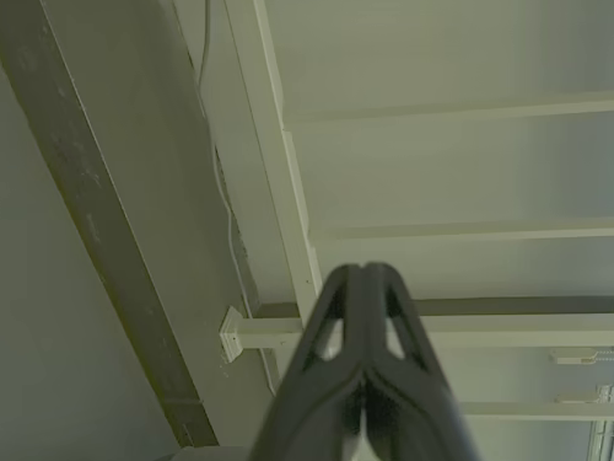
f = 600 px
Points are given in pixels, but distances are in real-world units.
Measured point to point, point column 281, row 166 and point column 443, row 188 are 395 mm apart.
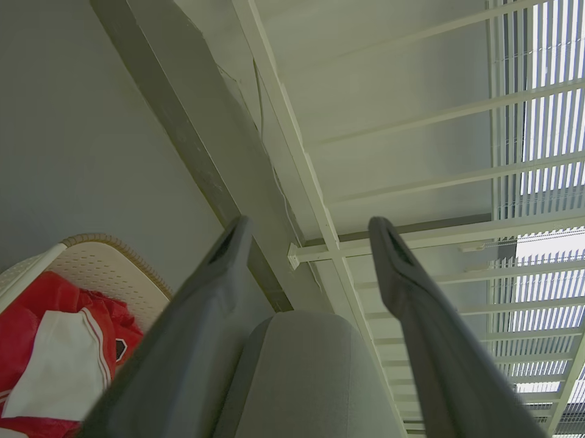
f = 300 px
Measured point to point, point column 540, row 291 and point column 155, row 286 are 1233 mm apart.
